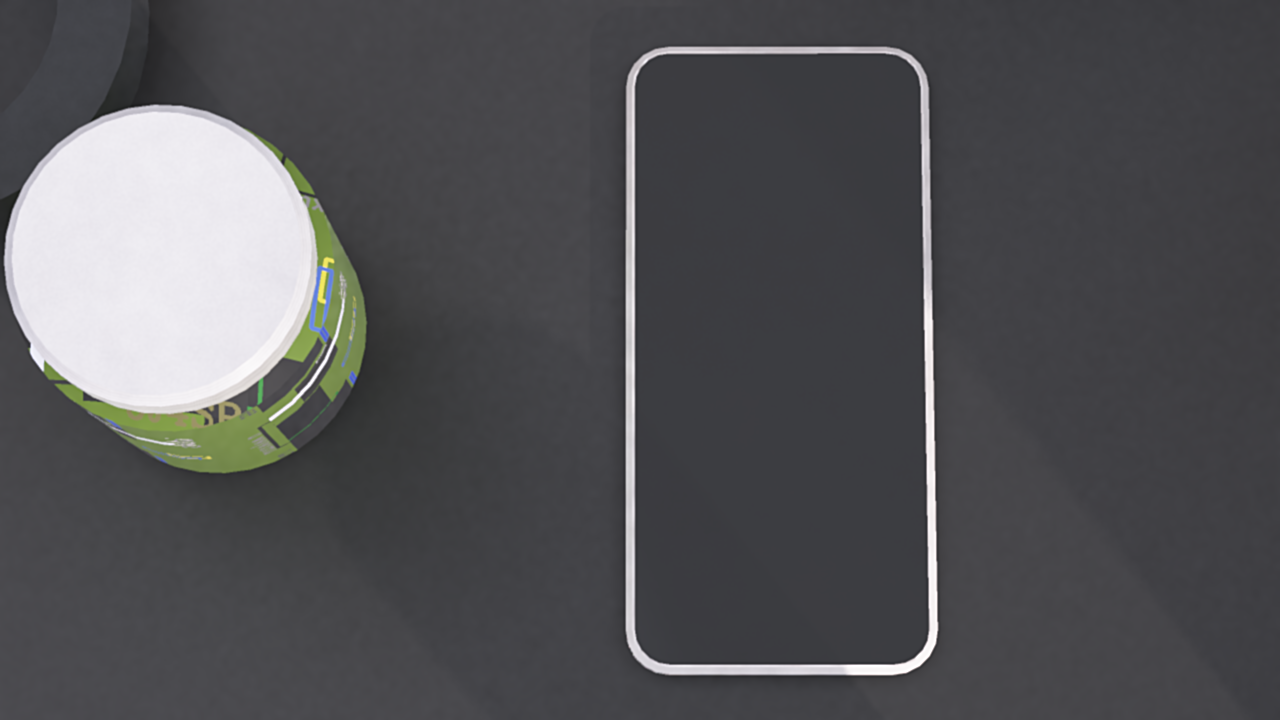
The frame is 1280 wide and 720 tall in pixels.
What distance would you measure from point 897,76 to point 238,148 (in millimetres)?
176

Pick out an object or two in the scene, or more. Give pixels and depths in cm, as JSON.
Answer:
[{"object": "jar", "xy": [185, 288], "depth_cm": 59.7}]

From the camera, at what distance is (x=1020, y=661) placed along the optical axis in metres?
0.684

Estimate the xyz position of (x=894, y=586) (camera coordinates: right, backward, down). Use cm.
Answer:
(6.0, -67.8, 5.3)

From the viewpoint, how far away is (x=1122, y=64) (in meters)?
0.707

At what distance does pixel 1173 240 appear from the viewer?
70.0 centimetres

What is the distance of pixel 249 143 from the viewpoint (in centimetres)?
60.2

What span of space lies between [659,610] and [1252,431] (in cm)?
14.9

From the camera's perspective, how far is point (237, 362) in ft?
1.951

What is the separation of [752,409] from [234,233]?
0.477 ft

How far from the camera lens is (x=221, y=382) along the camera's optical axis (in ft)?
1.951

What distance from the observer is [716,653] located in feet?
2.218

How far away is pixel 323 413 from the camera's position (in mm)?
673

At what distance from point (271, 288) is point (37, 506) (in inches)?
4.93

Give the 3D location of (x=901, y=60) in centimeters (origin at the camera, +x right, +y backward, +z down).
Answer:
(6.3, -69.9, -7.2)
